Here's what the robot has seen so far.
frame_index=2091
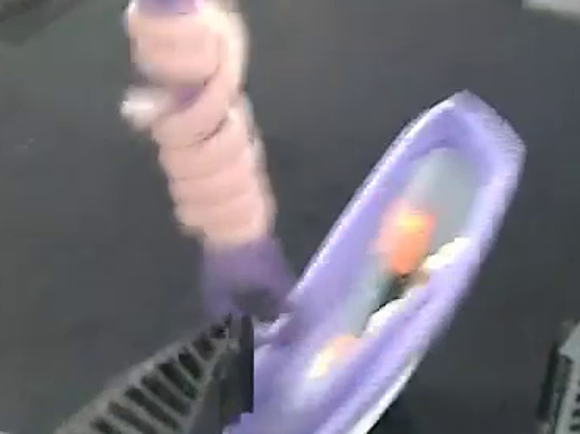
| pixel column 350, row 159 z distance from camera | 46.4 cm |
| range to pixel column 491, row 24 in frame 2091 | 51.6 cm |
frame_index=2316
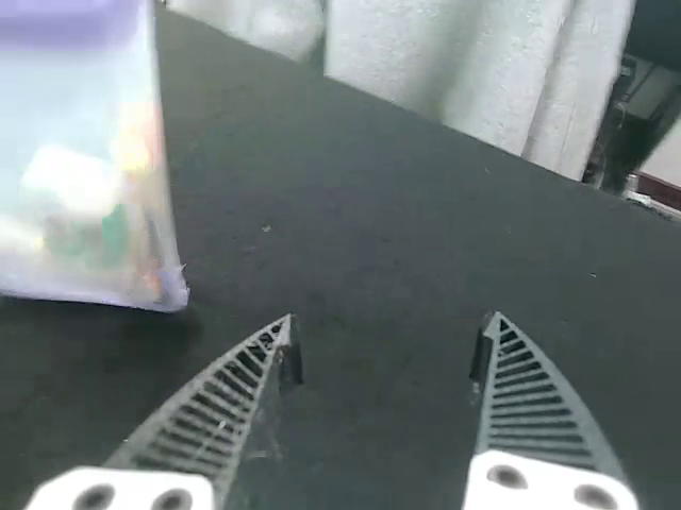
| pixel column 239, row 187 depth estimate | 36.2 cm |
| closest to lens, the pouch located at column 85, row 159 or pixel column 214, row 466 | pixel column 214, row 466 |
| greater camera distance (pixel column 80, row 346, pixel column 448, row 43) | pixel column 448, row 43 |
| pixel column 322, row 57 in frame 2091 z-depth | 53.6 cm |
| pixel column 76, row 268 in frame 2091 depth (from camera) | 45.7 cm |
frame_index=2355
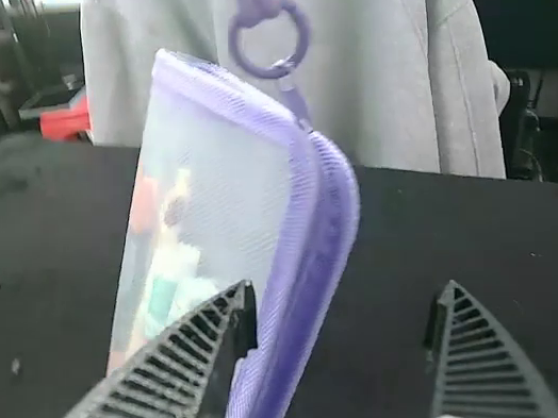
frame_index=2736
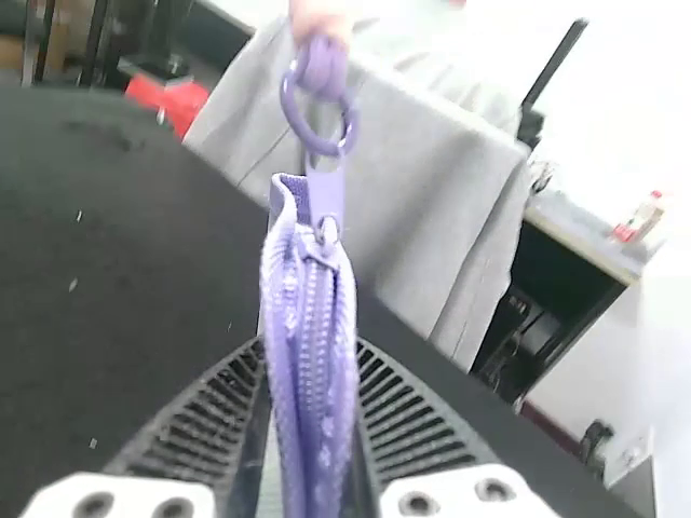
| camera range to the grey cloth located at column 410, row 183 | 72.3 cm |
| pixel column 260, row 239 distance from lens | 59.4 cm |
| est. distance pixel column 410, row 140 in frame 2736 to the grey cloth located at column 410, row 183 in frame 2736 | 6.3 cm |
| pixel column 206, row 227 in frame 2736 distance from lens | 56.1 cm |
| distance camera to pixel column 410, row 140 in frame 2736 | 71.6 cm |
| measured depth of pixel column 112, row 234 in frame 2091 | 46.8 cm |
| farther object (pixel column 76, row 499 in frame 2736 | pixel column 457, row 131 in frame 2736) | pixel column 457, row 131 in frame 2736 |
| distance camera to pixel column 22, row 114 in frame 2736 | 57.0 cm |
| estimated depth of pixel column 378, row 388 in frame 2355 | 27.4 cm |
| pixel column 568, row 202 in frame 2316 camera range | 40.5 cm |
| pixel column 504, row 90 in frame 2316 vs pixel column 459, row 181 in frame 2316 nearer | pixel column 459, row 181 in frame 2316 |
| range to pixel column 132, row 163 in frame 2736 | 59.8 cm |
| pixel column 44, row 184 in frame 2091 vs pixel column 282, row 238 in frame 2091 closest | pixel column 282, row 238 in frame 2091 |
